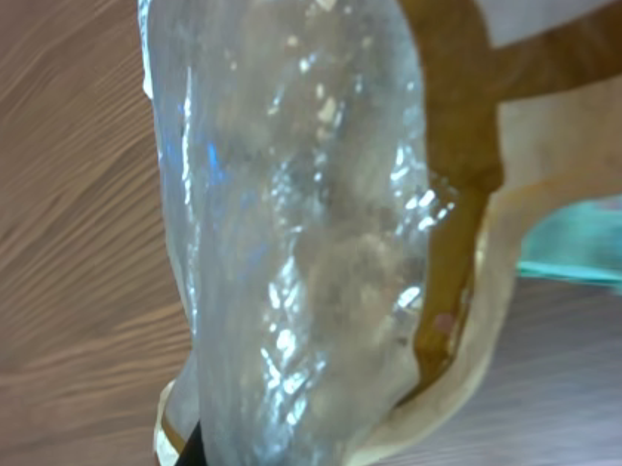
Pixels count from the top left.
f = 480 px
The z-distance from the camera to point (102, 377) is 399 millimeters.
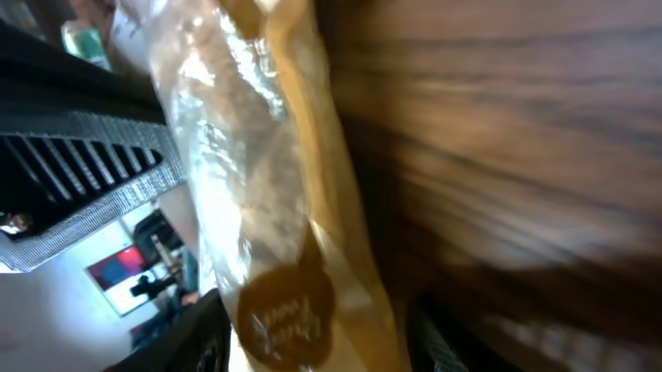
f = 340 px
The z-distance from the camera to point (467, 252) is 72 millimeters.
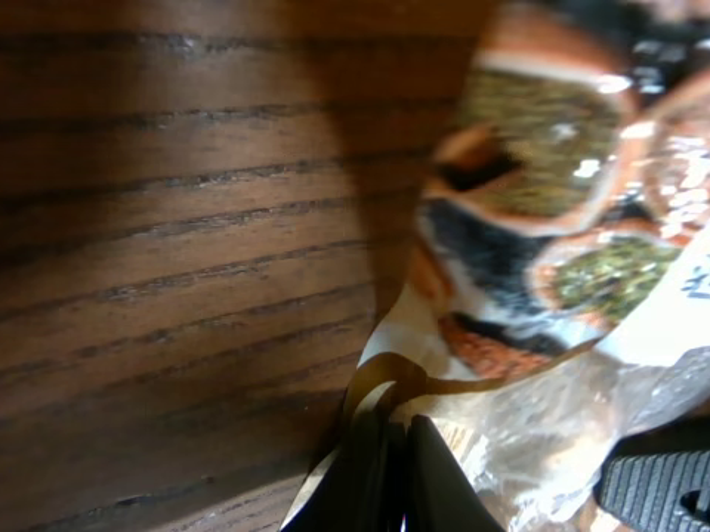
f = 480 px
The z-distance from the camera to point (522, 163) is 70 millimeters.
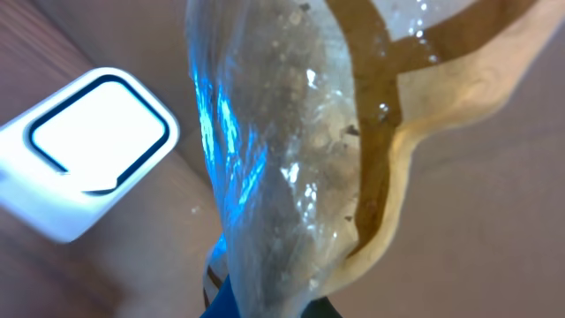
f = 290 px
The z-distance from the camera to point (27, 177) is 204 millimeters.
